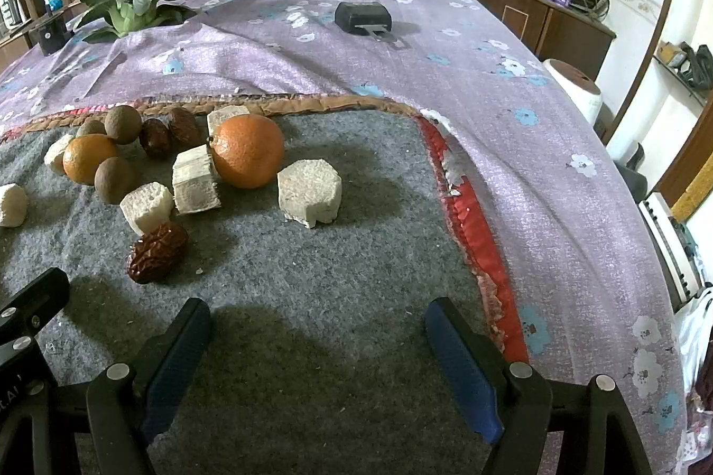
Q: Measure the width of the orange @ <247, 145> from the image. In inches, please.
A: 1.3 in
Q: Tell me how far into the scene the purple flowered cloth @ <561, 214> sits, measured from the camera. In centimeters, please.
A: 14.9 cm
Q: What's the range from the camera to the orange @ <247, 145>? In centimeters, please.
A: 13.4 cm
